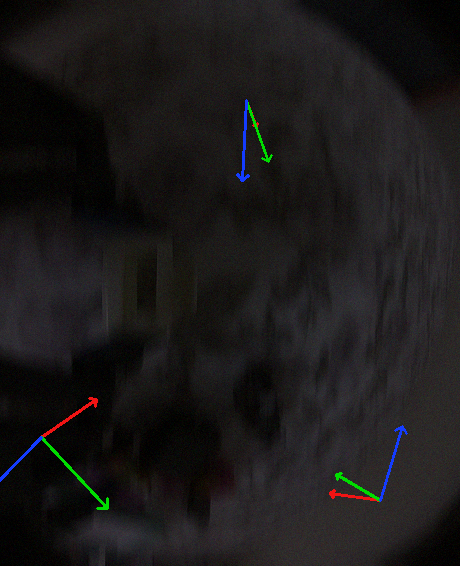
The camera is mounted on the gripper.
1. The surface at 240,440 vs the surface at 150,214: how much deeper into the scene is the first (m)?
0.028 m
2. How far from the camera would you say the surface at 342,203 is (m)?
0.152 m
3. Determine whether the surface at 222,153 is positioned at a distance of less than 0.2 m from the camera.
yes
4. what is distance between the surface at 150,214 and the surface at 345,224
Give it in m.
0.151 m
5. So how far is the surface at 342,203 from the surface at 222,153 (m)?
0.107 m
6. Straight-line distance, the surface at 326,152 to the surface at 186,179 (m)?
0.125 m
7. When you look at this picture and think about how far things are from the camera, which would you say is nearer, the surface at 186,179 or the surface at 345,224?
the surface at 186,179
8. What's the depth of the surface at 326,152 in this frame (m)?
0.147 m
